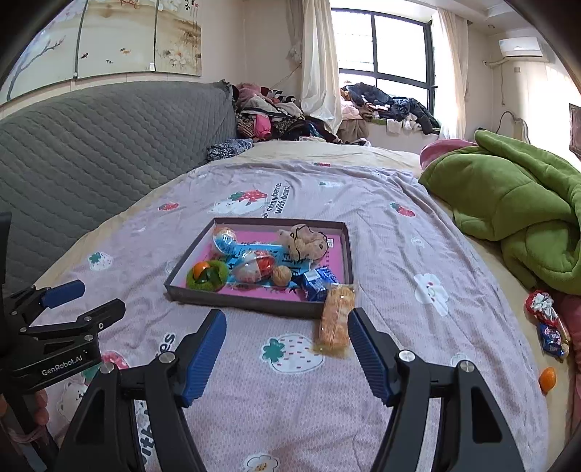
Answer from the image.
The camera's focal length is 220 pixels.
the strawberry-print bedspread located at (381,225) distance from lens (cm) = 49.7
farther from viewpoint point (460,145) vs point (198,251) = point (460,145)
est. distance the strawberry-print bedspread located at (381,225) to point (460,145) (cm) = 50.3
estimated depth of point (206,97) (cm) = 120.2
